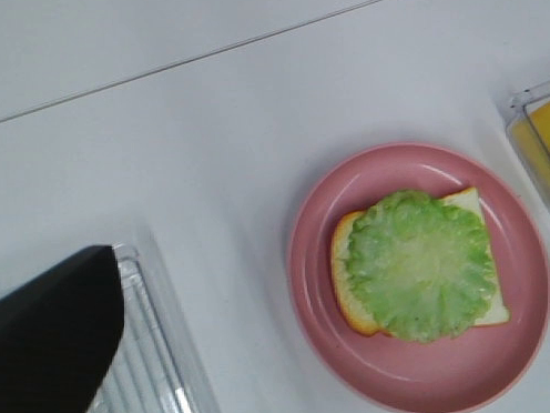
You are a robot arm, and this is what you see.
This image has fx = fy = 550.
> Find the depth of the plate located at x=446, y=376.
Somewhere near 423 mm.
> The plate located at x=446, y=376: how wide?
The plate located at x=446, y=376: about 209 mm.
